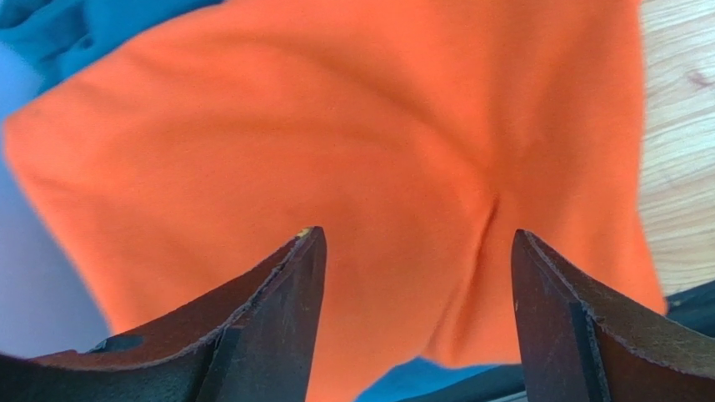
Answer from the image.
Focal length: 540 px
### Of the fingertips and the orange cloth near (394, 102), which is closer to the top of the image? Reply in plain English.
The orange cloth near (394, 102) is closer to the top edge than the fingertips.

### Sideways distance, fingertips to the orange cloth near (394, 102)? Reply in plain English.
The lateral move that lines the hand up with the orange cloth is 1.0 centimetres to the left.

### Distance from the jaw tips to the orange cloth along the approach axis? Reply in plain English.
The axial distance from the jaws to the orange cloth is 6.7 centimetres.

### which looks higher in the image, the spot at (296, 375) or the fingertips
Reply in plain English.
In the image, the fingertips appear higher than the spot at (296, 375).

